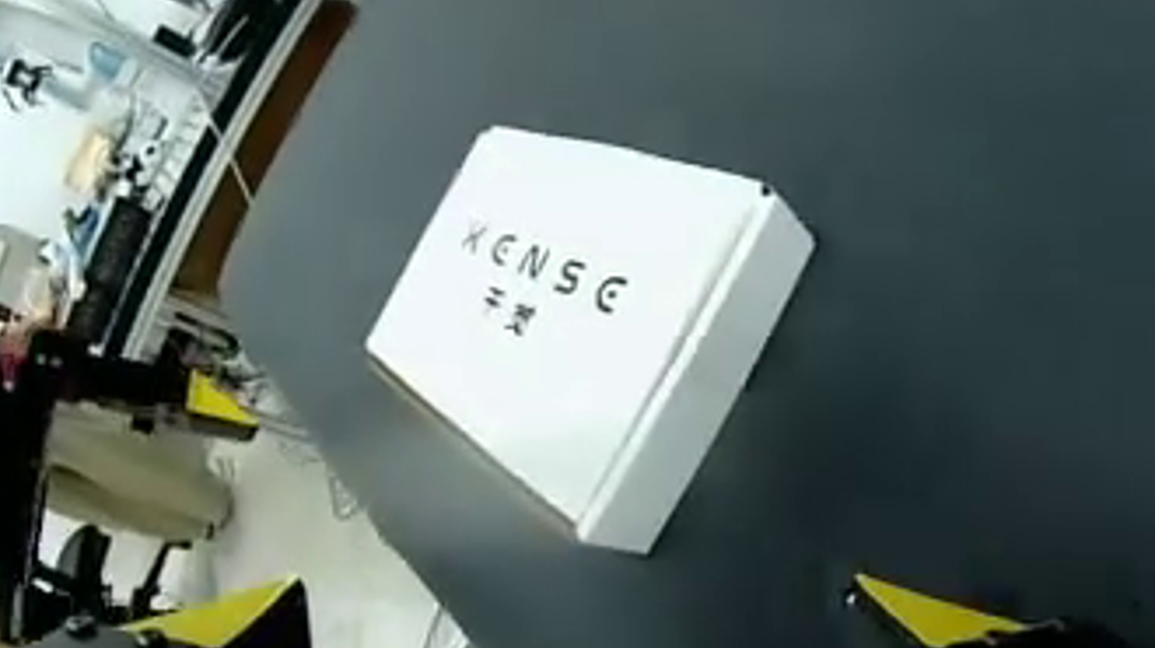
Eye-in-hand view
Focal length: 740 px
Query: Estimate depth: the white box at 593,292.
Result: 0.281 meters.
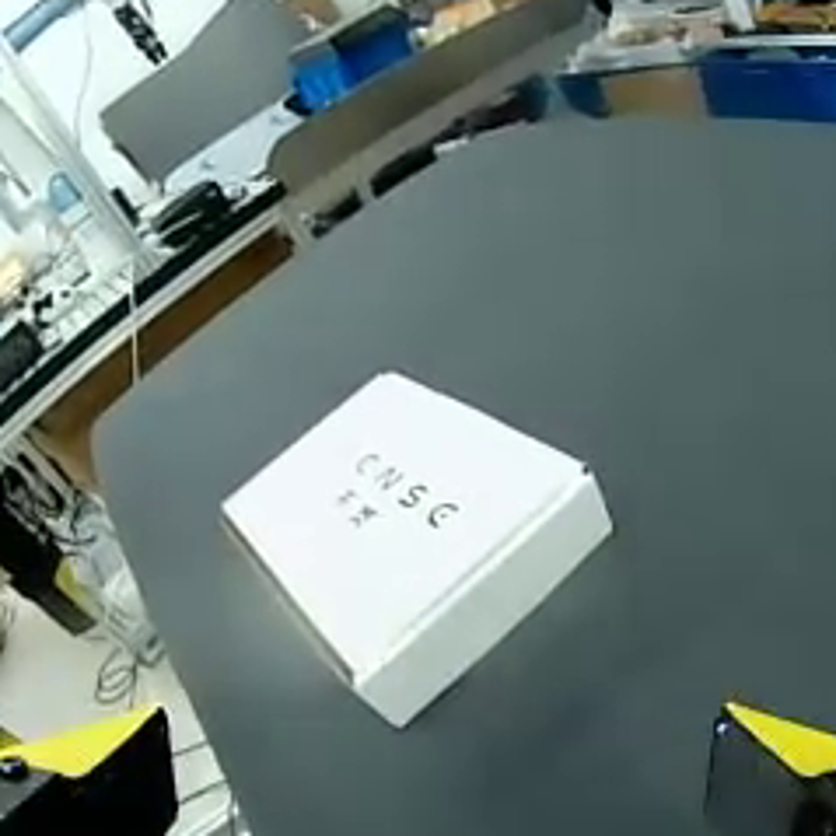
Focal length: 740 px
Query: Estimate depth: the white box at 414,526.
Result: 0.342 meters.
